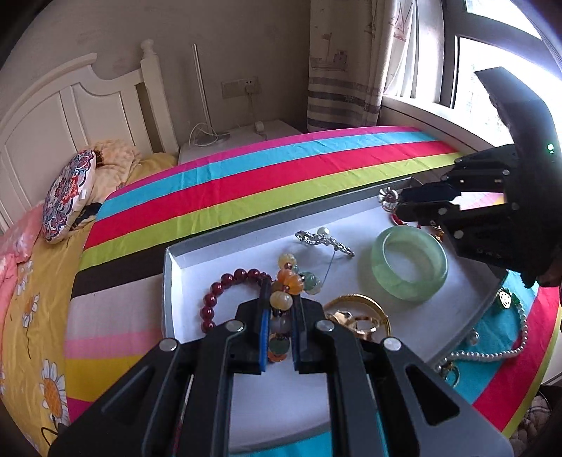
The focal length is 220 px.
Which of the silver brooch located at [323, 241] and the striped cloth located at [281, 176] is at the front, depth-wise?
The silver brooch
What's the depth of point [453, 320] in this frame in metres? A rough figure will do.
Around 0.13 m
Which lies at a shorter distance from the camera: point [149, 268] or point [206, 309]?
Point [206, 309]
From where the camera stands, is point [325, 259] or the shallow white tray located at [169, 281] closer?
The shallow white tray located at [169, 281]
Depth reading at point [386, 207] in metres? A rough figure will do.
Around 0.18 m
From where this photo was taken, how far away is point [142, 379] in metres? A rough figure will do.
Around 0.05 m
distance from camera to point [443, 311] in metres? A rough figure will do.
Around 0.14 m
